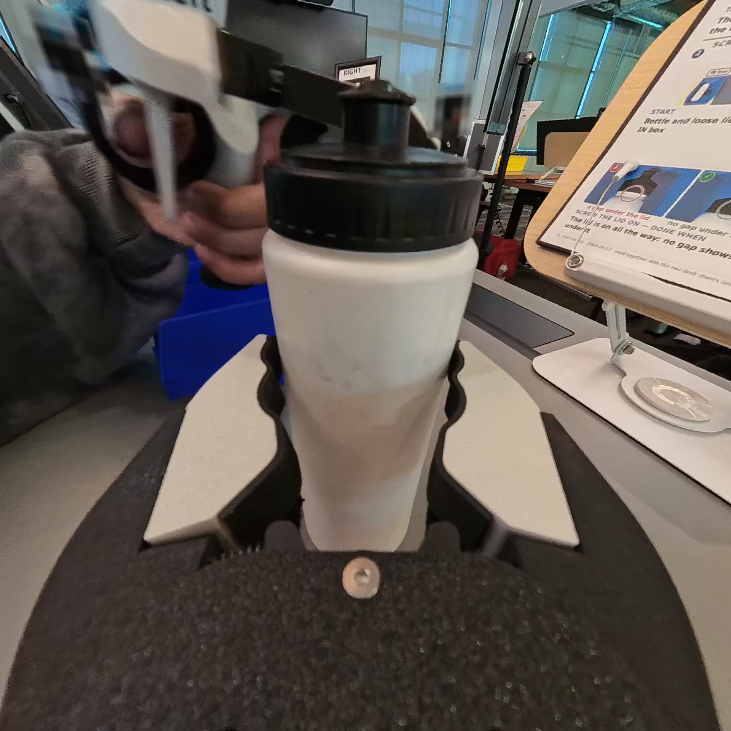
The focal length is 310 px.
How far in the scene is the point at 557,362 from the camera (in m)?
0.37

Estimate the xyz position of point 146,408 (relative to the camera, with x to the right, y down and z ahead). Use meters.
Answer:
(-0.205, 0.040, 0.287)

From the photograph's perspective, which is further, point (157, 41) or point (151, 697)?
point (157, 41)

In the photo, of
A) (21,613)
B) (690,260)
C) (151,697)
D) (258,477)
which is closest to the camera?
(151,697)

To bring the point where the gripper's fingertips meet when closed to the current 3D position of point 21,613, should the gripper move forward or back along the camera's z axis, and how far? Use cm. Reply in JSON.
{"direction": "forward", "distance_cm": 2.0}

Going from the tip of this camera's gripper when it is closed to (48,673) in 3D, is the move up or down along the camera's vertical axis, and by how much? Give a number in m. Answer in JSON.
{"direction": "down", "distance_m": 0.053}

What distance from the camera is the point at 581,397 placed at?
316 mm

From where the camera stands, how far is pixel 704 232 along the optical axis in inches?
8.47

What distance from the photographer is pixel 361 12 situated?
160.57 inches

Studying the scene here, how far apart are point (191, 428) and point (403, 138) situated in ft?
0.32

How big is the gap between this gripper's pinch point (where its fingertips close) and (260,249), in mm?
94

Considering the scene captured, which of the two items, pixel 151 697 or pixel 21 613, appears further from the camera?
pixel 21 613

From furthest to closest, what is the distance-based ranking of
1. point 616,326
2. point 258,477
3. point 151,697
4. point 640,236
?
point 616,326
point 640,236
point 258,477
point 151,697

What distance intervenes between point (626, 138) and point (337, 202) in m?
0.34

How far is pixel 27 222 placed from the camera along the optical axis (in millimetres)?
190

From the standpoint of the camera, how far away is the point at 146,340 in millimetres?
269

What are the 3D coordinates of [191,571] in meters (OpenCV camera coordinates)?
(-0.030, 0.035, 0.053)

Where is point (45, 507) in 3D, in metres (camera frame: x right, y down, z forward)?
(-0.218, 0.097, 0.209)

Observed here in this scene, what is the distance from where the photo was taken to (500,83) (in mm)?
742

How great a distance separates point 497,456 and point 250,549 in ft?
0.20

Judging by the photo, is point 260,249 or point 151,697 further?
point 260,249

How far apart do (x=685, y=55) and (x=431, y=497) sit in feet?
1.32

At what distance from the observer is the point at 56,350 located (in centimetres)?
24.0

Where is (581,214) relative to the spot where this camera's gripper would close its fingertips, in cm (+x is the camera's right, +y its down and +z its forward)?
(19.5, -12.5, 13.3)

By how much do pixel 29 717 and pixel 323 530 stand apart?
12.7cm

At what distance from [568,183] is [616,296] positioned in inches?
5.02

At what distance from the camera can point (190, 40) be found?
0.230 feet
